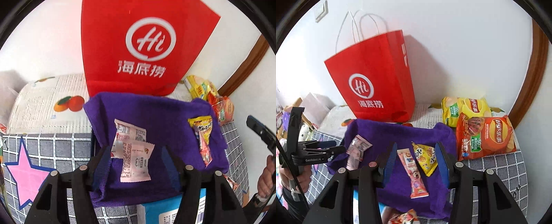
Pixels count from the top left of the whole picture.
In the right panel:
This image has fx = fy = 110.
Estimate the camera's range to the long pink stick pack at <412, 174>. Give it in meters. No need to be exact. About 0.20 m.
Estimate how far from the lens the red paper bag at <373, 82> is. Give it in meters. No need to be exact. About 0.24 m.
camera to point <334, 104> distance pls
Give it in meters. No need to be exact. About 0.51 m.
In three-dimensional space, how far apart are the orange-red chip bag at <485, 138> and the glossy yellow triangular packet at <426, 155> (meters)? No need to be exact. About 0.15 m.
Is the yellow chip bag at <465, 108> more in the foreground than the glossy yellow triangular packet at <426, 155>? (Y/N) N.
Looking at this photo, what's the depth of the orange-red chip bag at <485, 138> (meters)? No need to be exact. About 0.22 m.
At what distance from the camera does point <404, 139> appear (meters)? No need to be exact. About 0.29 m.
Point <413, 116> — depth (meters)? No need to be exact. About 0.37 m.
